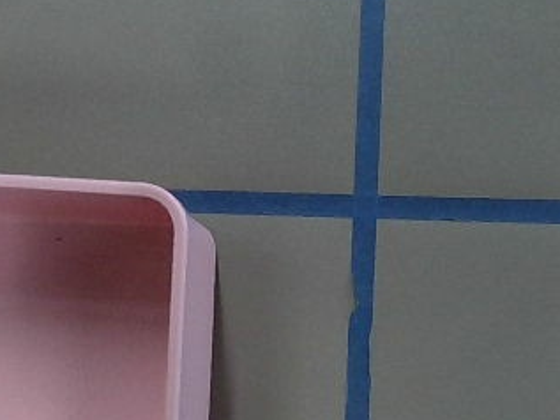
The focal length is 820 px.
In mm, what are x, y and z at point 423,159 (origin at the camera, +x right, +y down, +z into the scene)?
(61, -21, 348)

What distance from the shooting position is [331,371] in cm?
34.7

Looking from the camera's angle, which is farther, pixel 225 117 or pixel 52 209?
pixel 225 117

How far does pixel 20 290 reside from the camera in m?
0.36

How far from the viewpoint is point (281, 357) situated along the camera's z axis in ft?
1.14

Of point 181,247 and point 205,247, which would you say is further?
point 205,247

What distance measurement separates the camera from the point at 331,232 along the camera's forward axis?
0.35m

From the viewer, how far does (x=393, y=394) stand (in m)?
0.34

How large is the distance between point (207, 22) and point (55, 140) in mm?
85

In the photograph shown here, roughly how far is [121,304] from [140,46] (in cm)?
11.3

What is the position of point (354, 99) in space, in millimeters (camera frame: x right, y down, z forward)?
(32, -47, 351)

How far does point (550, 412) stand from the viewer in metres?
0.34

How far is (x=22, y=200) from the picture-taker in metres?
0.30

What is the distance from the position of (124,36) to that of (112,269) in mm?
102

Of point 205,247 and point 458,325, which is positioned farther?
point 458,325

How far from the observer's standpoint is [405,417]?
0.34m

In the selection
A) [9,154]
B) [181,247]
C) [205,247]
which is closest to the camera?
[181,247]

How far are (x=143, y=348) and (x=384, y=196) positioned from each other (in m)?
0.12

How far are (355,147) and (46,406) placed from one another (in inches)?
6.89

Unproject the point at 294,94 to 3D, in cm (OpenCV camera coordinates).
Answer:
(0.6, -5.0, 35.4)

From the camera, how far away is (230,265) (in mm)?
352

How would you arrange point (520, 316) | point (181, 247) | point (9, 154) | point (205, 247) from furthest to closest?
point (9, 154) > point (520, 316) > point (205, 247) > point (181, 247)

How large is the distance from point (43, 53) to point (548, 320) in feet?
0.81
